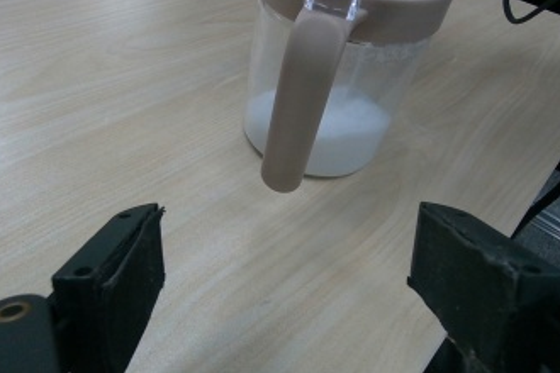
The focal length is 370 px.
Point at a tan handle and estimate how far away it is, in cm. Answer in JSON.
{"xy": [321, 31], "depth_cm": 11.6}
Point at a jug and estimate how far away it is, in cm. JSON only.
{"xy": [340, 43], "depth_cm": 11.7}
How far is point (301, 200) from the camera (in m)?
0.187
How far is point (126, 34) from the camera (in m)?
0.273
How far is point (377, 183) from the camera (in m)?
0.202
